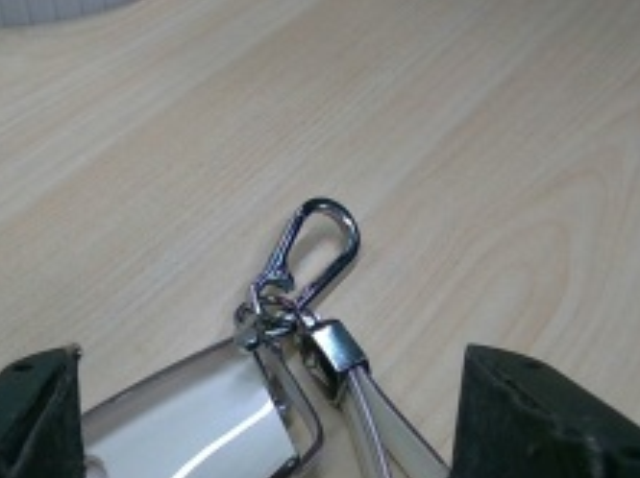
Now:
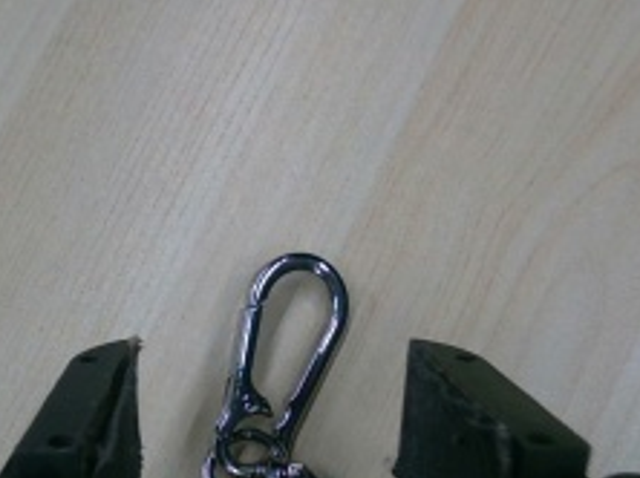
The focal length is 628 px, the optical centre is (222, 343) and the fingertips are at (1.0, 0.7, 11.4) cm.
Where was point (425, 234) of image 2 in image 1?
[416, 227]
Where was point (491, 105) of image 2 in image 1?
[468, 174]
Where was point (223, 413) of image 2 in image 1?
[260, 274]
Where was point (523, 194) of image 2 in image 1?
[483, 222]
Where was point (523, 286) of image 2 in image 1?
[478, 269]
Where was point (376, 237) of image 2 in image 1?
[384, 220]
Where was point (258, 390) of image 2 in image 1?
[287, 271]
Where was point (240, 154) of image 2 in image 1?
[303, 160]
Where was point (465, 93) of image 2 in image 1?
[452, 165]
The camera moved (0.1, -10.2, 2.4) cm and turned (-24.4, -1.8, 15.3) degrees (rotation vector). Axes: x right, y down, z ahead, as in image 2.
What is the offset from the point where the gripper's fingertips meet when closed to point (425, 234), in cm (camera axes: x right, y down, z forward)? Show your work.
Same point in image 1: (416, 227)
Lens distortion: small
Without the rotation = (416, 227) rotated by (24.4, 1.8, -15.3) degrees = (396, -162)
Disparity in y = -162 - 234 = -396 px
Pixels from centre = -162 - 343 = -505 px
Depth = (focal length × move down - pixels from centre × move ahead) / disparity = (628 × (-10.2) - (-505) × 2.4) / (-396) = (-6405.6 - (-1212)) / (-396) = -5193.6 / (-396) = 13.1 cm
Right of the camera = (x - centre x) × depth / focal length = (425 - 222) × 13.1 / 628 = 4.2 cm
Down from the camera = (y - centre y) × depth / focal length = (234 - 343) × 13.1 / 628 = -2.3 cm
From the fingertips = (right, down, depth) - fingertips = (4.2, -2.3, 13.1) - (1.0, 0.7, 11.4) = (3.2, -3.0, 1.7) cm
Between the fingers? no
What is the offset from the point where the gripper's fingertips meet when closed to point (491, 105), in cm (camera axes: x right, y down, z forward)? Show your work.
Same point in image 1: (468, 174)
Lens distortion: small
Without the rotation = (468, 174) rotated by (24.4, 1.8, -15.3) degrees = (452, -266)
Disparity in y = -266 - 105 = -371 px
Pixels from centre = -266 - 343 = -609 px
Depth = (focal length × move down - pixels from centre × move ahead) / disparity = (628 × (-10.2) - (-609) × 2.4) / (-371) = (-6405.6 - (-1461.6)) / (-371) = -4944 / (-371) = 13.3 cm
Right of the camera = (x - centre x) × depth / focal length = (491 - 222) × 13.3 / 628 = 5.7 cm
Down from the camera = (y - centre y) × depth / focal length = (105 - 343) × 13.3 / 628 = -5.0 cm
From the fingertips = (right, down, depth) - fingertips = (5.7, -5.0, 13.3) - (1.0, 0.7, 11.4) = (4.7, -5.7, 1.9) cm
Between the fingers? no
